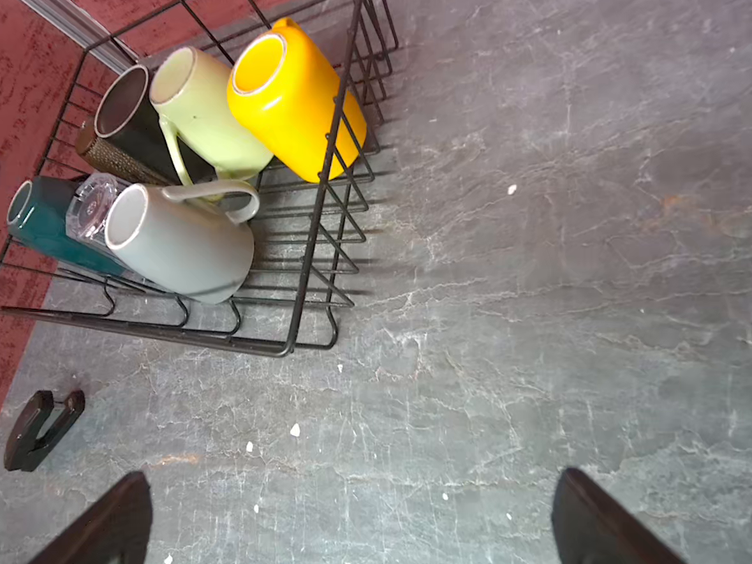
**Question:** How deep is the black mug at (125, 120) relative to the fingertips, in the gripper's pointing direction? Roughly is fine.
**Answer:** Roughly 36 centimetres.

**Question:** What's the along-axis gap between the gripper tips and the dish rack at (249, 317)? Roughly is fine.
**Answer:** Roughly 28 centimetres.

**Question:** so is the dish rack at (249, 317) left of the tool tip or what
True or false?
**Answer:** True.

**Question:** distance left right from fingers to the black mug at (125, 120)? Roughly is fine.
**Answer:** Left: 21 centimetres.

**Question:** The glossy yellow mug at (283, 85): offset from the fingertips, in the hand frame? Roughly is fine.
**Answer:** Left: 5 centimetres, up: 5 centimetres and forward: 26 centimetres.

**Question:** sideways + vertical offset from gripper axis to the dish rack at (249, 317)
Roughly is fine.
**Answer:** Left: 10 centimetres and down: 15 centimetres.

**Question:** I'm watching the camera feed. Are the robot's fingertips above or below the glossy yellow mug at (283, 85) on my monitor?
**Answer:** Below.

